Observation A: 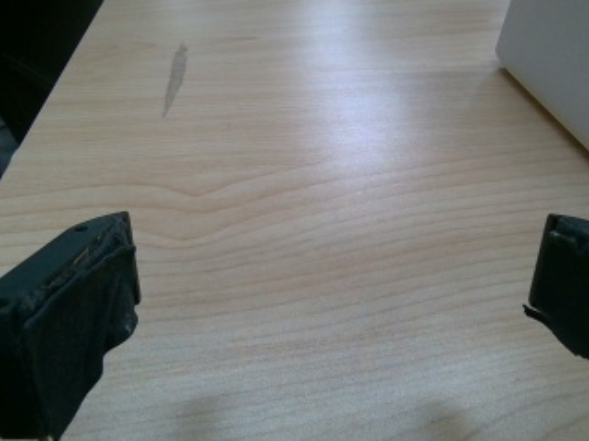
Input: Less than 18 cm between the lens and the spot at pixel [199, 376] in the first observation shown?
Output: yes
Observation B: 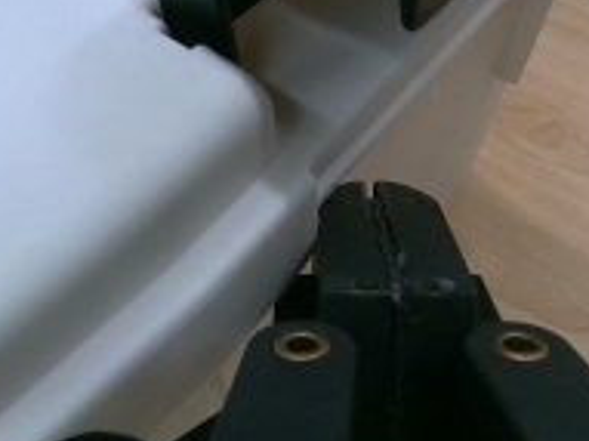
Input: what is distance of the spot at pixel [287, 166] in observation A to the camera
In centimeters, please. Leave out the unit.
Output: 18.9
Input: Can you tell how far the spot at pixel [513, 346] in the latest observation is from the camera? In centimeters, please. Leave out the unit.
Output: 7.3
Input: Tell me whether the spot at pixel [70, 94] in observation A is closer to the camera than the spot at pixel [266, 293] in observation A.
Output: no
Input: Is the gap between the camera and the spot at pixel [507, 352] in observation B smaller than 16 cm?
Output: yes
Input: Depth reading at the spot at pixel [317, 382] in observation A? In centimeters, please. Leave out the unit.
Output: 11.9
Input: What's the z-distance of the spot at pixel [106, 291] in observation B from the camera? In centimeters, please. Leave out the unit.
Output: 8.7
